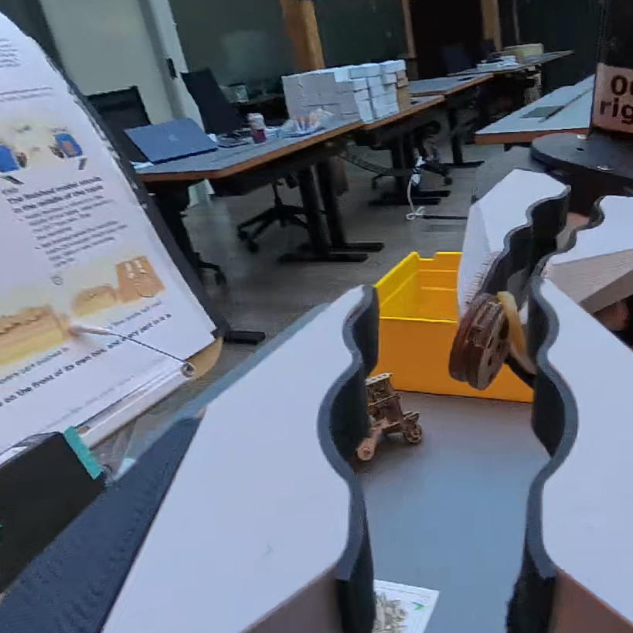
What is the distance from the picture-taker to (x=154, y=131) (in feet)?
9.761

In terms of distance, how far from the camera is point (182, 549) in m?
0.078

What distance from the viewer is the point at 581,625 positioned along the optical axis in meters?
0.062

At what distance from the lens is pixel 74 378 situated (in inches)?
20.53

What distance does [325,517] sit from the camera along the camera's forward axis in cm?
7.8

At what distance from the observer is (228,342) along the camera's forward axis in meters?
2.993

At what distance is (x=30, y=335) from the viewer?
0.511 m

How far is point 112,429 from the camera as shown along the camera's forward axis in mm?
512

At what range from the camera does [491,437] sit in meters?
0.607
